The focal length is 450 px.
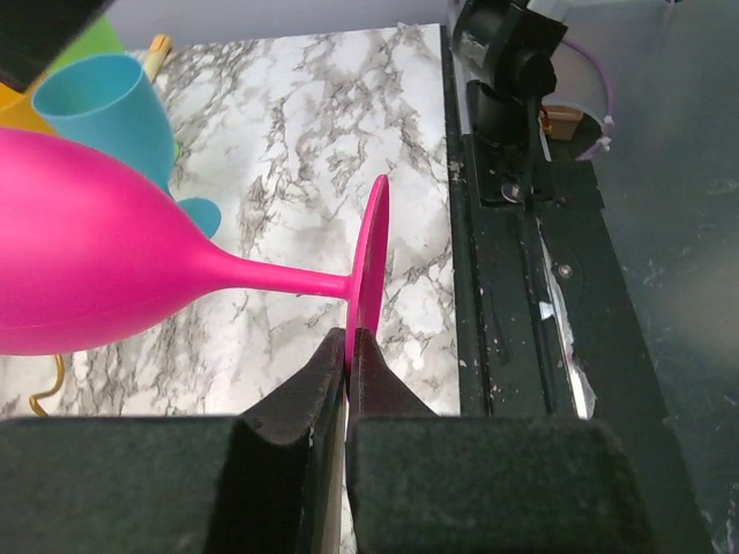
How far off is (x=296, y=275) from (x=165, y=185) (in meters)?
0.329

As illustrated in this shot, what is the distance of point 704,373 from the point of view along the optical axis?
334 millimetres

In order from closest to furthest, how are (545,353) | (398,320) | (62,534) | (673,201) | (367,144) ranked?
(62,534) < (545,353) < (398,320) < (673,201) < (367,144)

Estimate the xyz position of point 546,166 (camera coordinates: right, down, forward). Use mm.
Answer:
(176, -118, 458)

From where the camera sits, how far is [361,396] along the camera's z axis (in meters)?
0.089

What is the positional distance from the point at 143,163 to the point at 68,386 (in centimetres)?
20.3

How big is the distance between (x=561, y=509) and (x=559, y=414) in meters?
0.337

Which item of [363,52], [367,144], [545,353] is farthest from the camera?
[363,52]

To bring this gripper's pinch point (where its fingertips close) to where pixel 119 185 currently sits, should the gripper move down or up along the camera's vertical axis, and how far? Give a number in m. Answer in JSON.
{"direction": "up", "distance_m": 0.050}

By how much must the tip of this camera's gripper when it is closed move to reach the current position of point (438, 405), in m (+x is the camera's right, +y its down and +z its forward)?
(0.056, 0.075, 0.196)

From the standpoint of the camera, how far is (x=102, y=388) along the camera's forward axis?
383 mm

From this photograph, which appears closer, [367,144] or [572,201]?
[572,201]

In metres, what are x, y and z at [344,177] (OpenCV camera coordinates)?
(-0.031, -0.115, 0.492)

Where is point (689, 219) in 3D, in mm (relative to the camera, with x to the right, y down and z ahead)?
(290, -58, 410)

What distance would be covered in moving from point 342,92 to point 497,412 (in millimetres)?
437

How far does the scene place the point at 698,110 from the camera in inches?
19.10

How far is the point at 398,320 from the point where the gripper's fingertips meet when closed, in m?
0.242

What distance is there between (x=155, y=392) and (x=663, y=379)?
1.318 ft

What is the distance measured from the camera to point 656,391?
33.1 centimetres

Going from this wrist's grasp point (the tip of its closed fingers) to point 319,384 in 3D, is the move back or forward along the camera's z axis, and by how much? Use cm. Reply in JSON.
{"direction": "back", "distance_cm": 5.3}

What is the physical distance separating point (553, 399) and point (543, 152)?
26.0 cm

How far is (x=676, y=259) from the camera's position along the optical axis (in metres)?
0.389

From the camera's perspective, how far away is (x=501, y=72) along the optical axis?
0.380m

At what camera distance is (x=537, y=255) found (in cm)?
40.9

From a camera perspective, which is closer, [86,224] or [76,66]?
[86,224]

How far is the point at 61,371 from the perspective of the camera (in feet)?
1.280

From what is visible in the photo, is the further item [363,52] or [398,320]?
[363,52]
